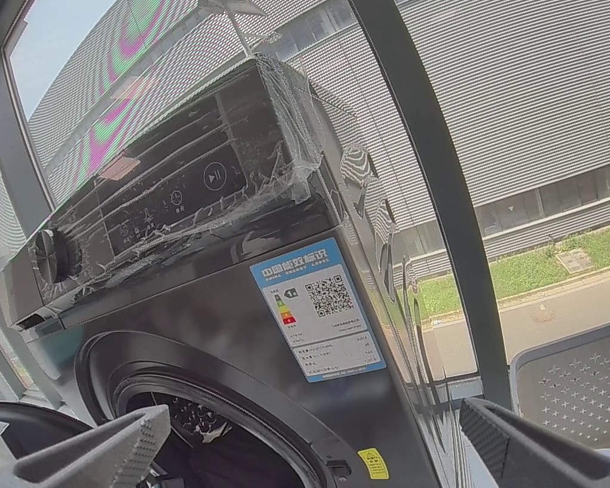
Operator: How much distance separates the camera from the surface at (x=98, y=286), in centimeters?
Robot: The depth is 28.0 cm.
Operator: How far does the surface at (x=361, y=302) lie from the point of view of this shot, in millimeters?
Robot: I'd estimate 216 mm.
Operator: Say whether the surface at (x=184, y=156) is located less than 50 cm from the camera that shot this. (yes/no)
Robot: yes
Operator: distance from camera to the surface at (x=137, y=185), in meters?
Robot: I'd say 0.231 m.
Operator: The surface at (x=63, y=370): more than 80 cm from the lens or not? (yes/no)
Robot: no
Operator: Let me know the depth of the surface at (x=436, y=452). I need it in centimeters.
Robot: It's roughly 27.3 cm from the lens.
